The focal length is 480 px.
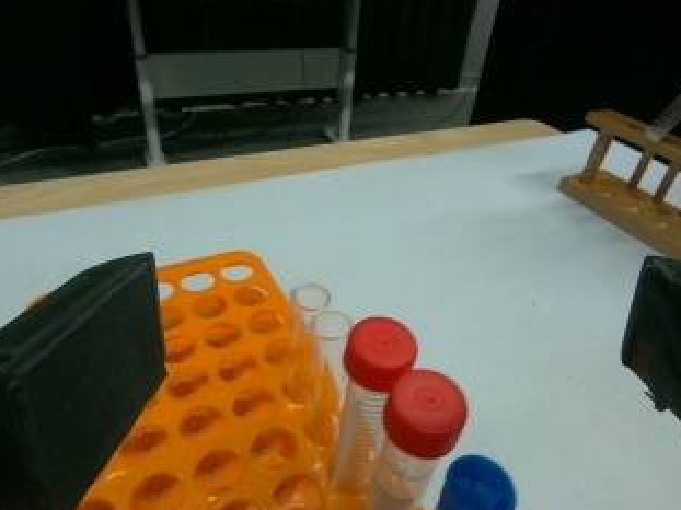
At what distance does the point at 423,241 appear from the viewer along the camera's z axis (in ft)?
1.317

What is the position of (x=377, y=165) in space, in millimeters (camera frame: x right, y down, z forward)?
(40, -96, 510)

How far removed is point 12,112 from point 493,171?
1762mm

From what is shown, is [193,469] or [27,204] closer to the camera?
[193,469]

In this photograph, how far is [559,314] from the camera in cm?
34.2

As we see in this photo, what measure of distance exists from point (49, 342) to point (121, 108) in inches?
87.30

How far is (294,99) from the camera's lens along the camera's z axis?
2.337 metres

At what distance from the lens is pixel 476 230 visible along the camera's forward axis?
0.423 m

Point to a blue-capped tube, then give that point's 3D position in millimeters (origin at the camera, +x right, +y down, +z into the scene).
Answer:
(476,491), at (32, 56, 112)

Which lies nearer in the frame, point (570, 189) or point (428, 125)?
point (570, 189)

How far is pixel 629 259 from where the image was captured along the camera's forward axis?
16.05 inches

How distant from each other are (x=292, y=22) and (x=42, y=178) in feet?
3.634

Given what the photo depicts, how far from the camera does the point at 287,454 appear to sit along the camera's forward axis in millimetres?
192

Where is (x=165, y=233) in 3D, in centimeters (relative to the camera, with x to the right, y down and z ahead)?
(-13.9, -1.8, 38.1)

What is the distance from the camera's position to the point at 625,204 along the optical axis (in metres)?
0.457

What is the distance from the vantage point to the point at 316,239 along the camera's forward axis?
0.392 metres

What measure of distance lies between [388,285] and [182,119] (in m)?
1.960

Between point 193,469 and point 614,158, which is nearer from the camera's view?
point 193,469
